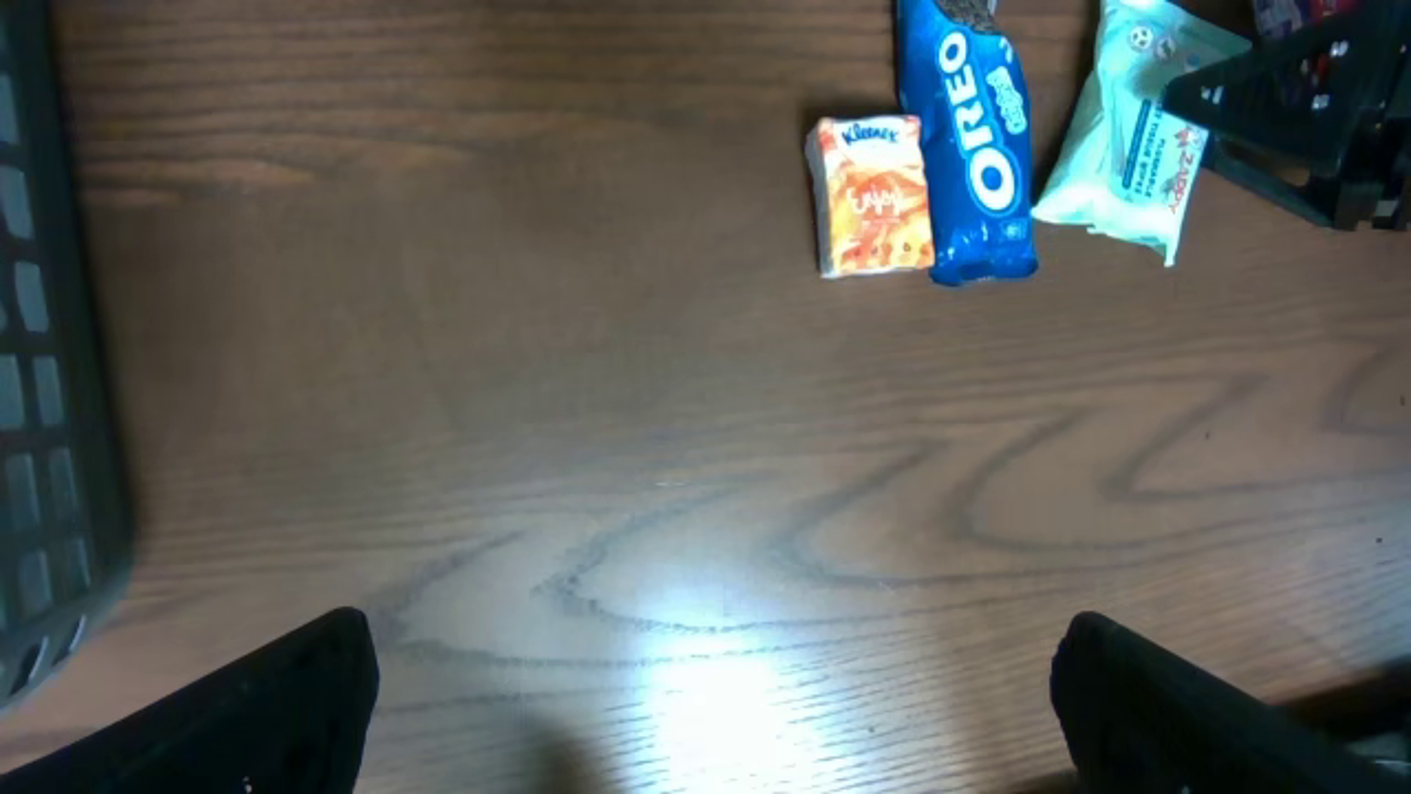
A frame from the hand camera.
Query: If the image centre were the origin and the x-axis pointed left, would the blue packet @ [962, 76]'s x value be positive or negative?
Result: Negative.
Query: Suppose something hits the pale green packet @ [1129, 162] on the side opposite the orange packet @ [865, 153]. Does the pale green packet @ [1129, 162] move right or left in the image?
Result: Left.
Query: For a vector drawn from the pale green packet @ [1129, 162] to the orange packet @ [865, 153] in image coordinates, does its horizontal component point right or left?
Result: Left.
